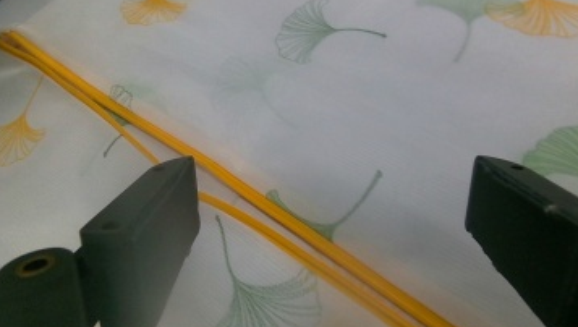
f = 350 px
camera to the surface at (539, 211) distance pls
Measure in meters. 0.071 m.
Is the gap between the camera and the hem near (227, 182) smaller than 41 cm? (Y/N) Y.
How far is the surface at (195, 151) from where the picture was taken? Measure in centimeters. 17.7 cm.
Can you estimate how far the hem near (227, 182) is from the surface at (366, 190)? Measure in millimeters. 64 mm.
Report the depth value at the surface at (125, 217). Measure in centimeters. 6.9 cm.
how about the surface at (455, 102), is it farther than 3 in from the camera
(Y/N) Y.
